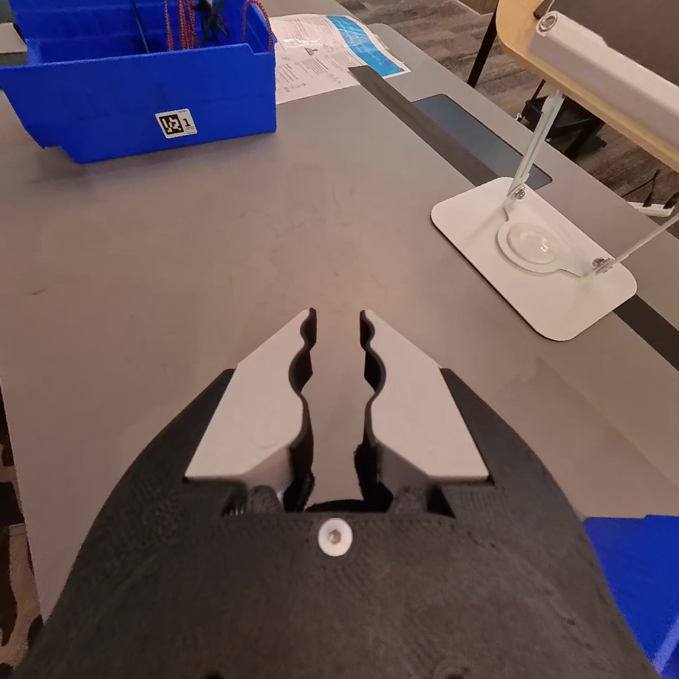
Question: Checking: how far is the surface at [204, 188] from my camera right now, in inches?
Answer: 14.5 inches

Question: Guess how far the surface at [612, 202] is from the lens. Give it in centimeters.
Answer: 41.2 centimeters

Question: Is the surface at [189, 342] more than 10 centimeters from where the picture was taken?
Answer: Yes

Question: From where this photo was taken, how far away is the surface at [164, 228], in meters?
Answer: 0.337 meters

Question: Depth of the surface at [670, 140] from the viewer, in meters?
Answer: 0.194 meters

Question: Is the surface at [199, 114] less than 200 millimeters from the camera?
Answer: No

